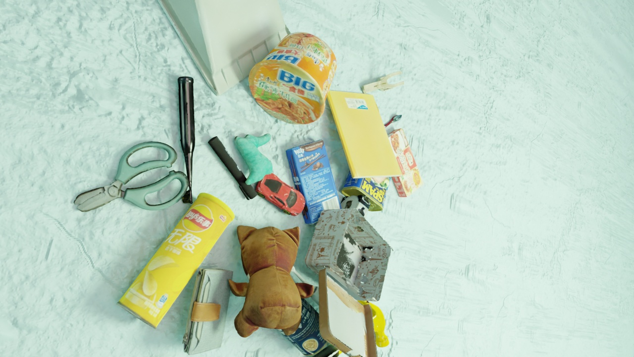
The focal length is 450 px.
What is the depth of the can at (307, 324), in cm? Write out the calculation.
Opposite edges: (302, 299), (313, 356)
Real size ≈ 10.8 cm
Apparent size = √((313 − 302)² + (356 − 299)²) = 58 px
Depth = focal length × real size / apparent size = 450 × 10.8 / 58 = 83.8 cm
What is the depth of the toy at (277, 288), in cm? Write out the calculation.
Opposite edges: (244, 225), (244, 337)
Real size ≈ 19.3 cm
Apparent size = 337 − 225 = 112 px
Depth = focal length × real size / apparent size = 450 × 19.3 / 112 = 77.5 cm
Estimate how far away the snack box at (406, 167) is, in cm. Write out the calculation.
Opposite edges: (390, 132), (411, 193)
Real size ≈ 15.5 cm
Apparent size = √((411 − 390)² + (193 − 132)²) = 65 px
Depth = focal length × real size / apparent size = 450 × 15.5 / 65 = 107.3 cm
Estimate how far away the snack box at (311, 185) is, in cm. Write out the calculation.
Opposite edges: (295, 146), (315, 222)
Real size ≈ 16.1 cm
Apparent size = √((315 − 295)² + (222 − 146)²) = 79 px
Depth = focal length × real size / apparent size = 450 × 16.1 / 79 = 91.7 cm
